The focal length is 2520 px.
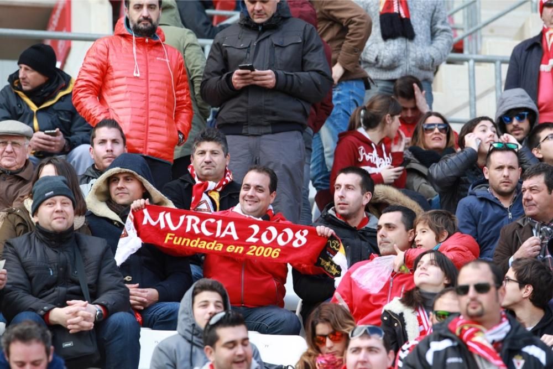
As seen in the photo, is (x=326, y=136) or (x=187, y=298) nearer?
(x=187, y=298)

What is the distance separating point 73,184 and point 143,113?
3.47 meters

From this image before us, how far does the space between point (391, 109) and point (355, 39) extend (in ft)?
4.84

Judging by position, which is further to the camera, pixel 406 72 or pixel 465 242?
pixel 406 72

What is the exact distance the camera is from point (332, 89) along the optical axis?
2411 centimetres

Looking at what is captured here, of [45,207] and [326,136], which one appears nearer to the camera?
[45,207]

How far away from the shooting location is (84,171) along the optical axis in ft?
70.1

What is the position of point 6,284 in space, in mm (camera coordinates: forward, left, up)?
(15711, 1682, -621)

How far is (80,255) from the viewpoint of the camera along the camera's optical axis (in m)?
16.2

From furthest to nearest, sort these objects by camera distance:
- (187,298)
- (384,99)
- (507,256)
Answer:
(384,99) > (507,256) > (187,298)

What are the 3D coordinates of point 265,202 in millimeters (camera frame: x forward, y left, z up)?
(18766, 85, -132)

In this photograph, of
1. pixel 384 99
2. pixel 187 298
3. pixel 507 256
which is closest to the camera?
pixel 187 298

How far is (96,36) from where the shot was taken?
992 inches

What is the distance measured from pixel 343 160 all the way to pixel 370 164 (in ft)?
1.21

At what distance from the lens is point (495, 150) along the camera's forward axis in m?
20.4

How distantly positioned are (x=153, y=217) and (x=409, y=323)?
312 centimetres

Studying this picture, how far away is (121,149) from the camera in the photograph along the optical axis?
19.8 m

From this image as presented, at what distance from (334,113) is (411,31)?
1.64 meters

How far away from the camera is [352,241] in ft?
62.8

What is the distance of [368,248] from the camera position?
1917cm

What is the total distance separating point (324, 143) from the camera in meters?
24.2

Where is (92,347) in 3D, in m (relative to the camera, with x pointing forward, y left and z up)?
(15.55, 1.14, -1.00)

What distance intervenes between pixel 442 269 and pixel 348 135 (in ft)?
23.4
